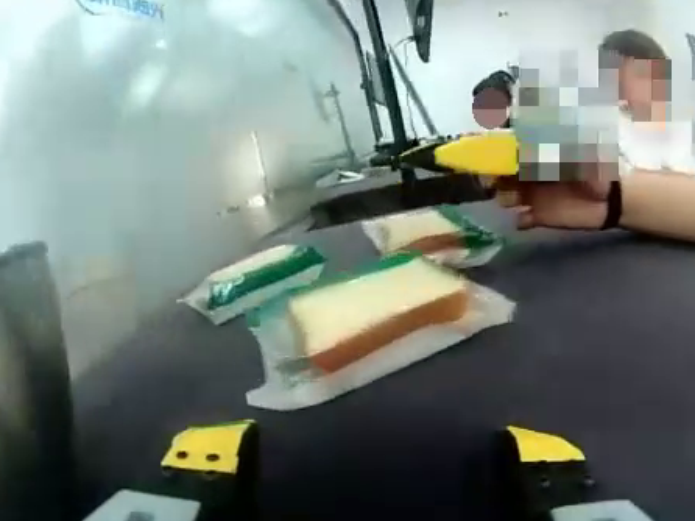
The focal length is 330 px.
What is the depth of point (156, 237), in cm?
43.5
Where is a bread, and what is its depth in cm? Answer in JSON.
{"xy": [348, 320], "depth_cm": 17.7}
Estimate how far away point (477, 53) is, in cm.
252.4
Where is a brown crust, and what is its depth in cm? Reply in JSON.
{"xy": [444, 309], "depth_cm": 18.2}
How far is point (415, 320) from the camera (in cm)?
17.8
